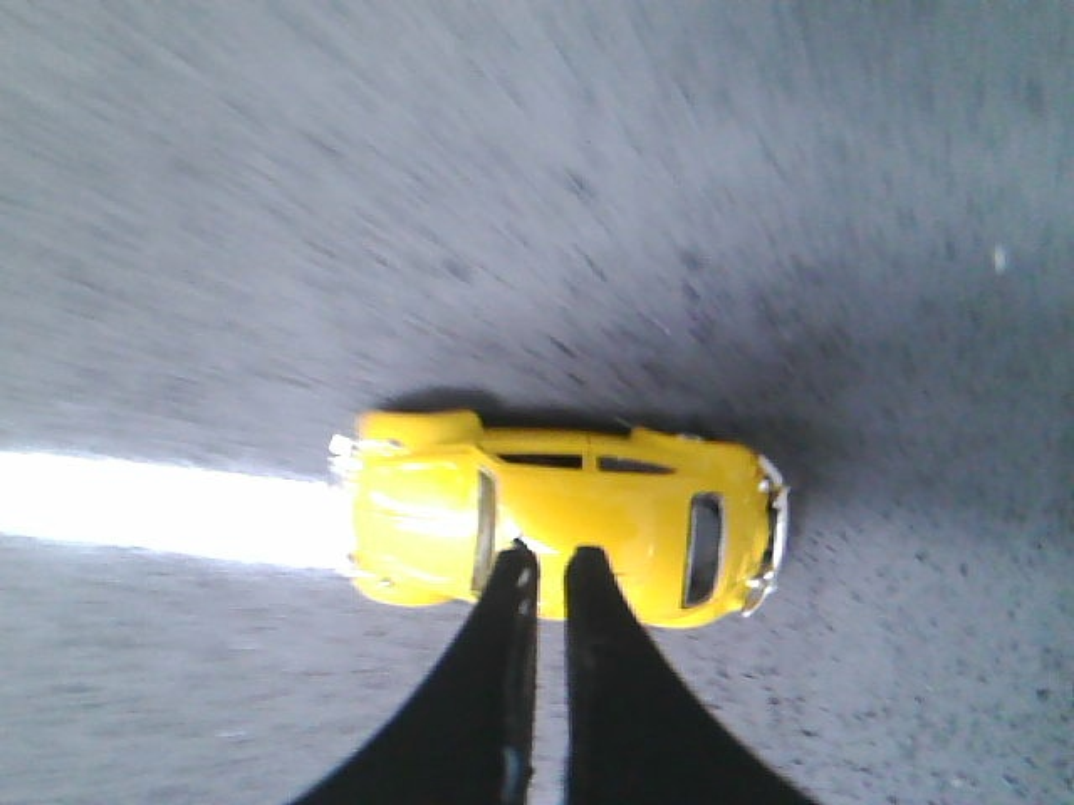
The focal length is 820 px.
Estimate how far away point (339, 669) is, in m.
0.23
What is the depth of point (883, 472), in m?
0.22
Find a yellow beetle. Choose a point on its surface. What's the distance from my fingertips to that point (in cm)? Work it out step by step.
Where the fingertips would meet: at (548, 607), depth ≈ 11.7 cm
Yellow beetle: at (683, 512), depth ≈ 18.9 cm
Forward = object depth - fingertip depth = 18.9 - 11.7 = 7.2 cm
Right of the fingertips ≈ 3.2 cm
Down from the fingertips ≈ -0.3 cm
Straight-line distance = √(forward² + right² + down²) = √(7.2² + 3.2² + (-0.3)²) = 7.9 cm
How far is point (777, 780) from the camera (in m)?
0.07
